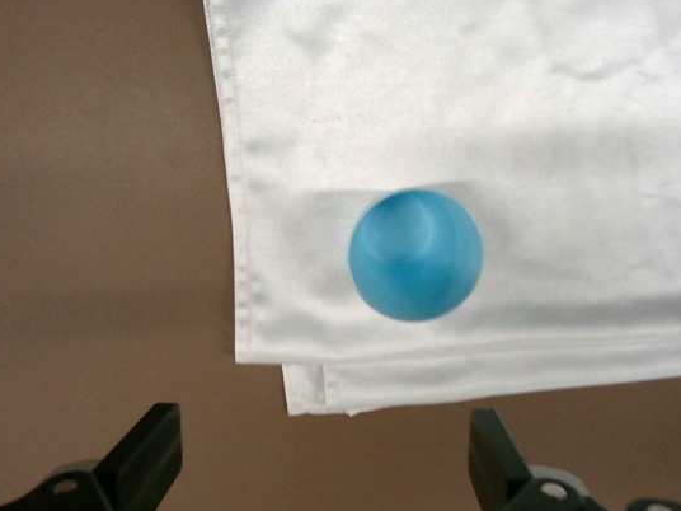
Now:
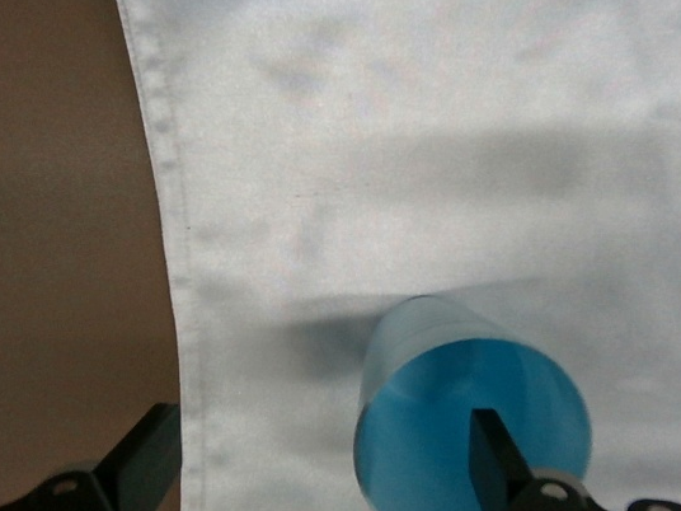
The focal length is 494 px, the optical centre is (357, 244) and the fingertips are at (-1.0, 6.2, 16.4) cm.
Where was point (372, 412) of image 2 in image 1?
[362, 270]
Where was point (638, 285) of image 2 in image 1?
[542, 187]
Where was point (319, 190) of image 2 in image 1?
[327, 117]
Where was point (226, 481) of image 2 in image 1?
[265, 311]
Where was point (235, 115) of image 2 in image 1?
[273, 67]
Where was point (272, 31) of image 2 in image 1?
[298, 11]
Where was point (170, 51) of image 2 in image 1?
[233, 24]
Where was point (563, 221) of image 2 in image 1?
[490, 141]
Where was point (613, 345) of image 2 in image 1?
[523, 228]
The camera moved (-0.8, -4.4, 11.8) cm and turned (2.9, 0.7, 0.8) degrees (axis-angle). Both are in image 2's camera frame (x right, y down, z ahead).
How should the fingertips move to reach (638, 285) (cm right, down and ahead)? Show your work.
In image 1: (542, 187)
Lens distortion: small
With the camera's turn undone = (542, 187) rotated by (-2.9, -0.7, -0.8) degrees = (534, 210)
Parallax in x = 534 - 638 = -104 px
Pixels from centre = 534 - 357 = 177 px
Depth = (focal length * move right - pixels from centre * move ahead) / parallax = (494 * (-0.8) - 177 * 11.8) / (-104) = (-395.2 - 2088.6) / (-104) = -2483.8 / (-104) = 23.9 cm
Right of the camera: about 13.8 cm
Down from the camera: about 2.0 cm
Offset = (right, down, depth) - fingertips = (13.8, 2.0, 23.9) - (-1.0, 6.2, 16.4) = (14.8, -4.2, 7.5) cm
Between the fingers? no
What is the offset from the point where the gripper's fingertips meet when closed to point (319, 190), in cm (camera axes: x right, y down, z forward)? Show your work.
In image 1: (327, 117)
Lens distortion: small
With the camera's turn undone = (327, 117) rotated by (-2.9, -0.7, -0.8) degrees = (320, 144)
Parallax in y = 144 - 190 = -46 px
Pixels from centre = 144 - 244 = -100 px
Depth = (focal length * move down - pixels from centre * move ahead) / parallax = (494 * (-4.4) - (-100) * 11.8) / (-46) = (-2173.6 - (-1180)) / (-46) = -993.6 / (-46) = 21.6 cm
Right of the camera = (x - centre x) * depth / focal length = (319 - 357) * 21.6 / 494 = -1.7 cm
Down from the camera = (y - centre y) * depth / focal length = (190 - 244) * 21.6 / 494 = -2.4 cm
Offset = (right, down, depth) - fingertips = (-1.7, -2.4, 21.6) - (-1.0, 6.2, 16.4) = (-0.7, -8.6, 5.2) cm
Between the fingers? no
